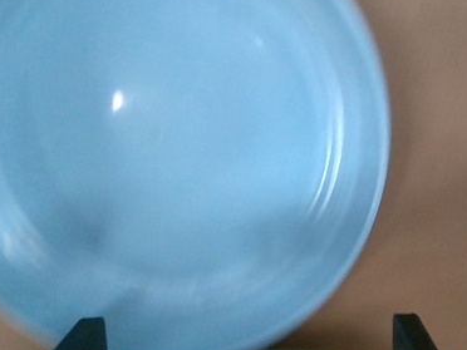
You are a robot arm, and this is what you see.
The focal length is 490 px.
the plate at (148,118) lateral displacement relative to the gripper ... left: 4.8 cm
forward gripper travel left to the plate at (148,118) ... 5.8 cm
the plate at (148,118) vertical offset from gripper line, tool frame ... up: 6.5 cm
